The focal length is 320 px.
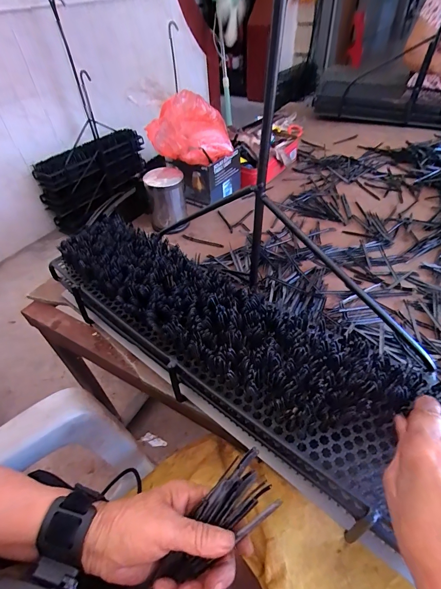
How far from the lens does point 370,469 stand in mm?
262

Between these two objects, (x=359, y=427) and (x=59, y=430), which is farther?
(x=59, y=430)

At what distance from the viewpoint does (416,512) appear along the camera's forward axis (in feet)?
0.581

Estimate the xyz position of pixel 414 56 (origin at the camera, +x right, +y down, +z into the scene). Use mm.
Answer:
(629, -773, 1028)

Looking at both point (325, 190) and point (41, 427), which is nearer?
point (41, 427)

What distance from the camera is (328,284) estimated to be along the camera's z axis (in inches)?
22.07

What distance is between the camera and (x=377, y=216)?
2.286 ft

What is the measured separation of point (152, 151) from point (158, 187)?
129.4cm

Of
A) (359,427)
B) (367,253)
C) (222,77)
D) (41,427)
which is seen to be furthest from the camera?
(222,77)

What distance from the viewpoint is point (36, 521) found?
0.794 feet

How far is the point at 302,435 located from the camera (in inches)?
11.26

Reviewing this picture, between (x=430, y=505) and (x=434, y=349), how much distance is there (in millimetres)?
341

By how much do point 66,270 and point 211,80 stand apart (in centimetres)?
219.1

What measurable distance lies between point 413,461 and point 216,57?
2405mm

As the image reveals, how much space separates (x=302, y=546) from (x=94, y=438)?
264 mm

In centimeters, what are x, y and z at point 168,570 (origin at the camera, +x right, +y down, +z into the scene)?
(-4.1, 22.0, 25.3)

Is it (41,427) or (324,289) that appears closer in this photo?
(41,427)

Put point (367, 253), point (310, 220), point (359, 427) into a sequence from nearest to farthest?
point (359, 427) → point (367, 253) → point (310, 220)

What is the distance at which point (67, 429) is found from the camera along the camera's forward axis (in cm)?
34.0

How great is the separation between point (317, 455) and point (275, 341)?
0.348 feet

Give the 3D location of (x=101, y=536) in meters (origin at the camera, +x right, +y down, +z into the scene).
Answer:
(-0.089, 0.181, 0.237)

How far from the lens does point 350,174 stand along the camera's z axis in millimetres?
820

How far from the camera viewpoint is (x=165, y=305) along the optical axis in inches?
14.48
